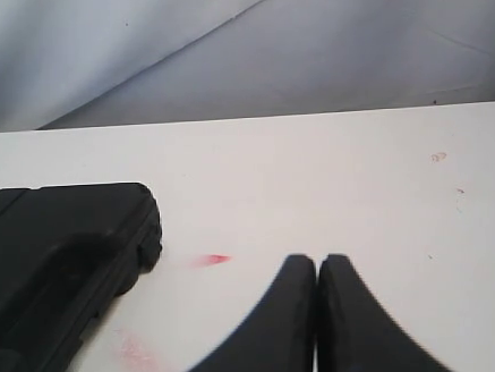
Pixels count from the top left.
### Compared with the jaws, is the case @ column 26, row 280 on the left or the right?
It's left for the case @ column 26, row 280.

### How far must the jaws travel forward to reach the level of the case @ column 26, row 280?
That'd be 9.1 inches.

